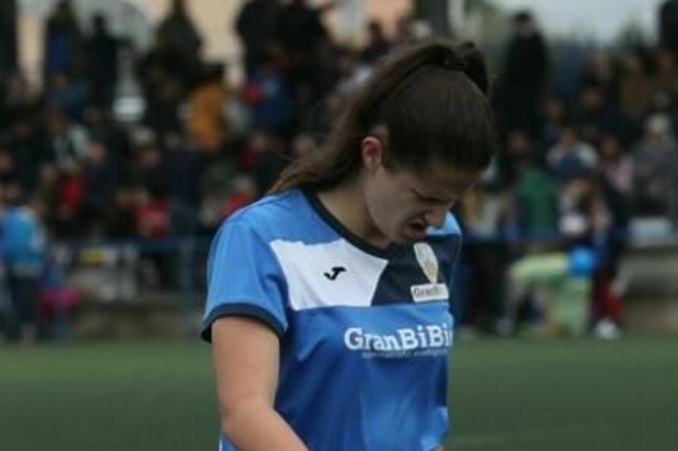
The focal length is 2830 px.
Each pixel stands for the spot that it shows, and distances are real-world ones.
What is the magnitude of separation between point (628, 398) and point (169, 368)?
274 inches

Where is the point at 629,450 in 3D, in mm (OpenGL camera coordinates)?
(1882, -1454, -18231)

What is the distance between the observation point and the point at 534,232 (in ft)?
110

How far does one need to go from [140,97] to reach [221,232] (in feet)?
120

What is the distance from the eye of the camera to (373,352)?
5.08 m

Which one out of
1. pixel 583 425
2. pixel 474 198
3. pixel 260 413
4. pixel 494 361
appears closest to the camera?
pixel 260 413

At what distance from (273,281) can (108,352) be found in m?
27.1

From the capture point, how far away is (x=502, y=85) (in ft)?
119

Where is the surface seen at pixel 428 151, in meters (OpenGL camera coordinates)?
(0.16, 0.13, -4.96)

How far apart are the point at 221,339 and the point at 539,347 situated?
2535 cm

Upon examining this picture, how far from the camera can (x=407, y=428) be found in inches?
203

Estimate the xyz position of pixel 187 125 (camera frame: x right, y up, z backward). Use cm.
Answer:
(-205, 136, -3854)

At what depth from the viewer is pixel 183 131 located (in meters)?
38.3

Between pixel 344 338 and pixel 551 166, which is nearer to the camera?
pixel 344 338

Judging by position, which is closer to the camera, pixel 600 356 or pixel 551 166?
pixel 600 356

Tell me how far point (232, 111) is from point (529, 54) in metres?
4.48

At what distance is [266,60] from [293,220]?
33.3 metres

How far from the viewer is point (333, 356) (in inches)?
199

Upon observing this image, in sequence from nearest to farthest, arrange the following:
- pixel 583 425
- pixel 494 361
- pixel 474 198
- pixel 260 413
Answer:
pixel 260 413
pixel 583 425
pixel 494 361
pixel 474 198

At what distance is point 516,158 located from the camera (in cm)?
3560

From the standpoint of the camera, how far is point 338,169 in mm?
5145

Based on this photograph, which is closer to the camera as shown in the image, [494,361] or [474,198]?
[494,361]

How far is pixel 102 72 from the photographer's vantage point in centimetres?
3998
